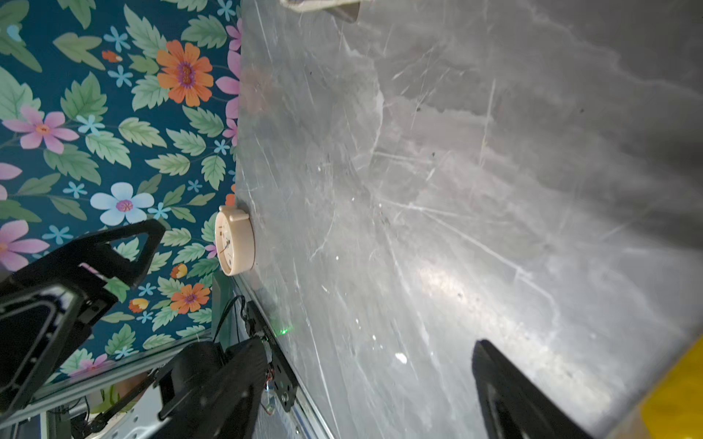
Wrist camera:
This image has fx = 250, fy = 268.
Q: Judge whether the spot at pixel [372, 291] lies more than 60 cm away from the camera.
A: no
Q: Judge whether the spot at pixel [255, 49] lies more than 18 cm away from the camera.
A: yes
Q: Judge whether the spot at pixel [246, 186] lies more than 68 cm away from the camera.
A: no
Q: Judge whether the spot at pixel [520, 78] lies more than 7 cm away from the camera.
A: yes
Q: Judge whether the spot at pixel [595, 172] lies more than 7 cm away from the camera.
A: yes
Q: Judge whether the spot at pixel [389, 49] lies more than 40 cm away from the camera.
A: no
